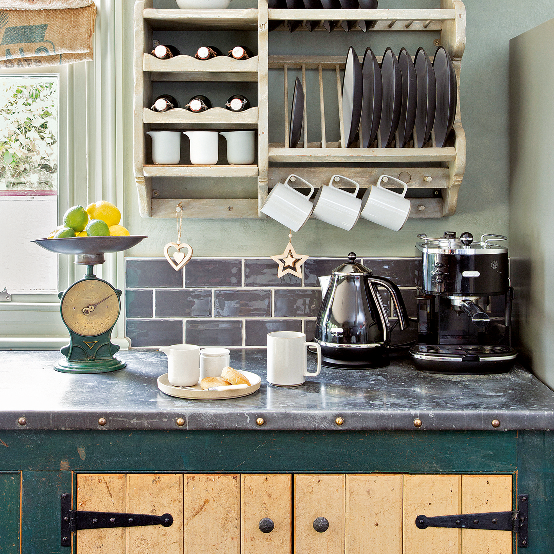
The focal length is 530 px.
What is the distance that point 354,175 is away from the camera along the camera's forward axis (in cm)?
166

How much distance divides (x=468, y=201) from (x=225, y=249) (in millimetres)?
825

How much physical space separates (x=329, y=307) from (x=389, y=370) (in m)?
0.25

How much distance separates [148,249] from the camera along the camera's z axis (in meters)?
1.79

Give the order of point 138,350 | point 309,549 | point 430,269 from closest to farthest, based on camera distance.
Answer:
point 309,549, point 430,269, point 138,350

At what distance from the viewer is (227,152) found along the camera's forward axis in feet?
5.35

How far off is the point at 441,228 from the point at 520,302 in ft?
1.13

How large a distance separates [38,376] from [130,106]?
0.91 m

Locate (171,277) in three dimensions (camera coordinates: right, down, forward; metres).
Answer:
(-0.35, 0.00, 1.78)

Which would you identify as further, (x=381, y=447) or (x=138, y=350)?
(x=138, y=350)

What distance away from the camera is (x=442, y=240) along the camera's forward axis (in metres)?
1.49

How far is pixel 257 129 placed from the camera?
1.74 metres

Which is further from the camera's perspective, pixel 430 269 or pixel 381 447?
pixel 430 269

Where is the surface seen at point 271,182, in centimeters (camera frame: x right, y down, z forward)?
(-2, -29, 165)

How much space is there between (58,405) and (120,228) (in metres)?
0.56

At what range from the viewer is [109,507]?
1.17m

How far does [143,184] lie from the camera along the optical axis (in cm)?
162

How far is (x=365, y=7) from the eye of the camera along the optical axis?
157 centimetres

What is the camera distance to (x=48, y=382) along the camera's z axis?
139cm

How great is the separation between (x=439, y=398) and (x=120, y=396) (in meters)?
0.76

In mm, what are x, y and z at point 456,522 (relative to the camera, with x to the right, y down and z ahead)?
(392, 536, 1160)

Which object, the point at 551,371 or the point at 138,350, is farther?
the point at 138,350

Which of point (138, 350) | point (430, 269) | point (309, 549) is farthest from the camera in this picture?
point (138, 350)
